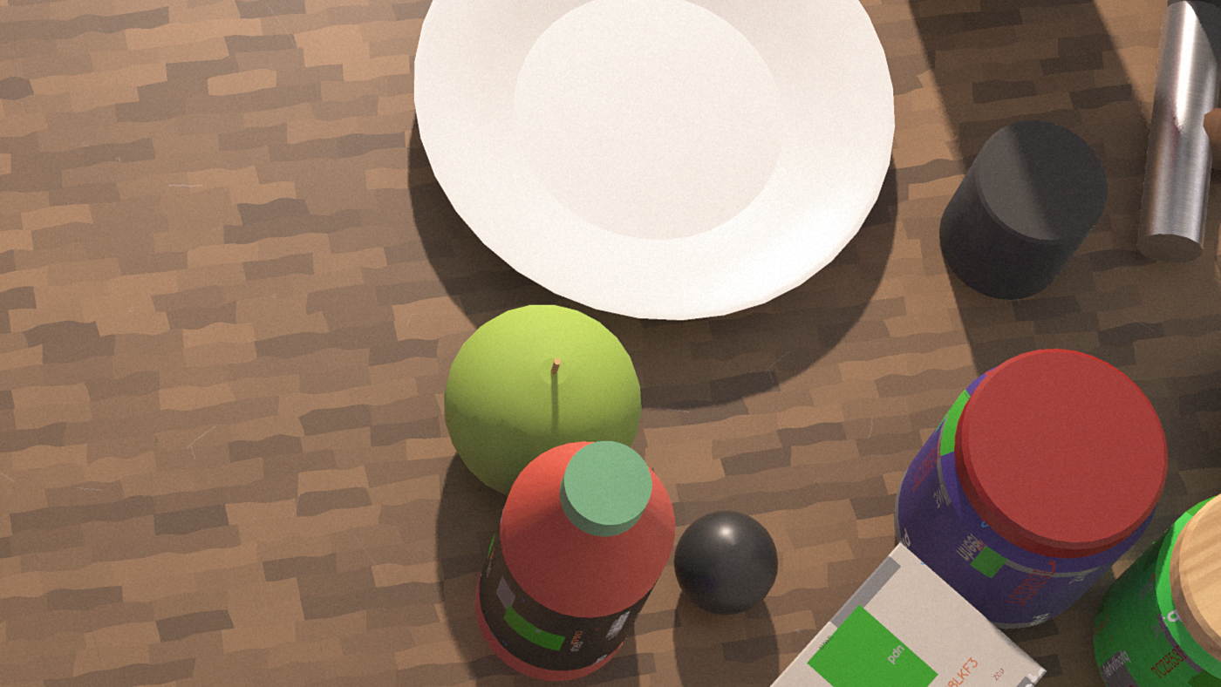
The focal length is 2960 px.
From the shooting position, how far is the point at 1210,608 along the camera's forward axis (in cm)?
106.0

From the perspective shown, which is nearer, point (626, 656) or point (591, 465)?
point (591, 465)

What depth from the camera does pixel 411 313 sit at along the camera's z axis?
1169 mm

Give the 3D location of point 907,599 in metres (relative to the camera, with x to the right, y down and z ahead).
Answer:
(0.108, 0.093, 1.077)

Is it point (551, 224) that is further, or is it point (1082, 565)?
point (551, 224)

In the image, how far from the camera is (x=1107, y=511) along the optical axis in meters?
1.071

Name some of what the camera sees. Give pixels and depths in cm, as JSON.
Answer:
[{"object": "bottle", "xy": [574, 559], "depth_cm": 101.7}, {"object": "ball", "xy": [726, 562], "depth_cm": 110.9}]

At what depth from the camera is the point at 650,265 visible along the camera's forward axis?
1181 mm

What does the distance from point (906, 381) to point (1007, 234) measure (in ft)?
0.248

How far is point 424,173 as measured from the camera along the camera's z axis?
46.93 inches

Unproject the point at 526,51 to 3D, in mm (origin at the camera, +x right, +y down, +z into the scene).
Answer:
(-35, -120, 1214)

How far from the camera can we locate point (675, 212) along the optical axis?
1.197 metres

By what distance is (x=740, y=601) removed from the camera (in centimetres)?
111.5

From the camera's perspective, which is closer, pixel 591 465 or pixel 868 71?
pixel 591 465

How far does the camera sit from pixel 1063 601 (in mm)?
1125

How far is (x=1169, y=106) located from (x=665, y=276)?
22.8 centimetres

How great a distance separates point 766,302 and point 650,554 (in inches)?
7.63

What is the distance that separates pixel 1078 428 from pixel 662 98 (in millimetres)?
240
